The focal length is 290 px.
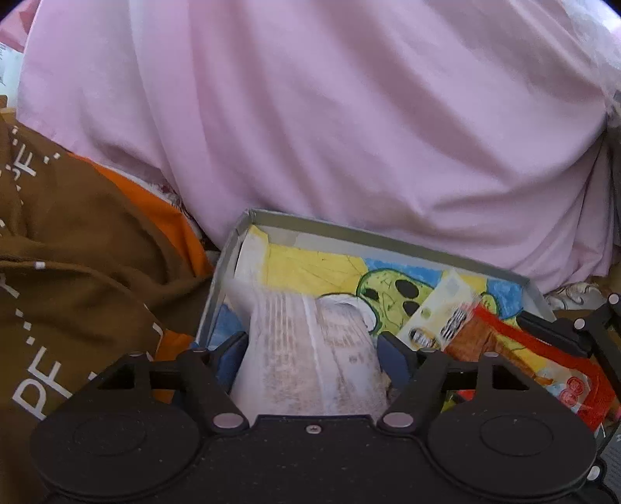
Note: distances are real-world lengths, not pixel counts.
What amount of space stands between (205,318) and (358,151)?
6.88 inches

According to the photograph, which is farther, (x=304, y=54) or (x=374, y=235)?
(x=374, y=235)

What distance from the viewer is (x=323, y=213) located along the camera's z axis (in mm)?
255

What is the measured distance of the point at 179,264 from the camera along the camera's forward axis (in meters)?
0.18

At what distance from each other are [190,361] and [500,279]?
34.2 cm

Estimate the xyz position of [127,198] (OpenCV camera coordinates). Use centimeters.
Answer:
(-11.9, -4.5, 15.5)

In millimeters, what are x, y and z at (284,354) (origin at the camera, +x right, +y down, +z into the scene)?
(-12, 36, 119)

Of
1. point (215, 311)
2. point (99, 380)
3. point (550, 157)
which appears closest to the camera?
point (99, 380)

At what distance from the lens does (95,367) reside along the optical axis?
10.1 centimetres

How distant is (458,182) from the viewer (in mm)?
246

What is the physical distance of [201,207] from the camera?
216 millimetres

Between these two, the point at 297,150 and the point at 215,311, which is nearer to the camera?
the point at 215,311

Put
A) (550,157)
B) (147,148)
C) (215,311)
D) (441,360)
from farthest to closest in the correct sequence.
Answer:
(550,157) > (147,148) > (215,311) > (441,360)

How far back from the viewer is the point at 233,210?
0.23 metres

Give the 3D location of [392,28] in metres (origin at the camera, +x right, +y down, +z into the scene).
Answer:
(0.068, -0.208, 0.181)

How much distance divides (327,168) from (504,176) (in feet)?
0.61

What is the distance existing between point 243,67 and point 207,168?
0.292 ft

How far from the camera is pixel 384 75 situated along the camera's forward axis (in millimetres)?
203

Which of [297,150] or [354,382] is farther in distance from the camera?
[297,150]

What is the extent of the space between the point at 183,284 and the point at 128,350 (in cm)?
6.9

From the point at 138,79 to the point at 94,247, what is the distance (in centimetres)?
15.1

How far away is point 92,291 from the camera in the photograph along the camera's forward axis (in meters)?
0.11

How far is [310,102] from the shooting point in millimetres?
204
